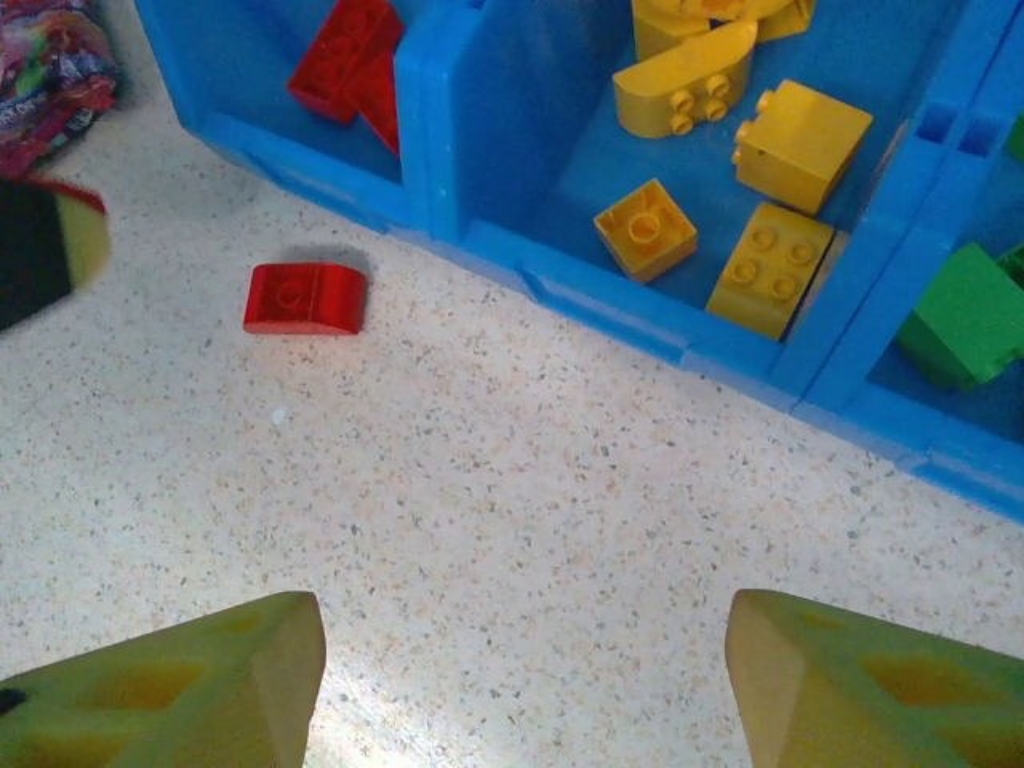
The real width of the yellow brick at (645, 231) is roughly 3 cm.
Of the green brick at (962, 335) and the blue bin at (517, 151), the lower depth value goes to the green brick.
